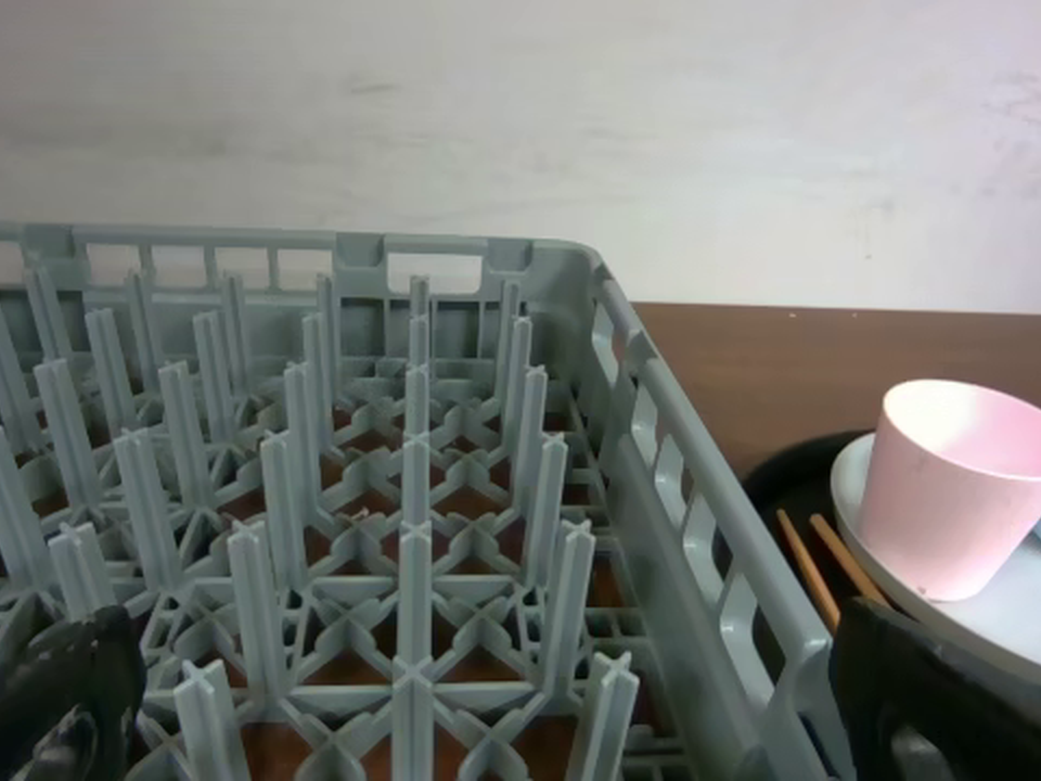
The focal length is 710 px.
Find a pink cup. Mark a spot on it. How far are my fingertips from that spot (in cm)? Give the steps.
Where the fingertips would meet: pixel (484, 641), depth: about 9.5 cm
Pink cup: pixel (935, 478), depth: about 29.3 cm
Forward = object depth - fingertip depth = 29.3 - 9.5 = 19.8 cm
Right of the fingertips: about 18.7 cm
Down from the fingertips: about 0.3 cm
Distance = sqrt(forward^2 + right^2 + down^2) = sqrt(19.8^2 + 18.7^2 + 0.3^2) = 27.2 cm
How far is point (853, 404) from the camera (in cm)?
50.2
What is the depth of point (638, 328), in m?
0.353
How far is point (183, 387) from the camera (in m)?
0.308
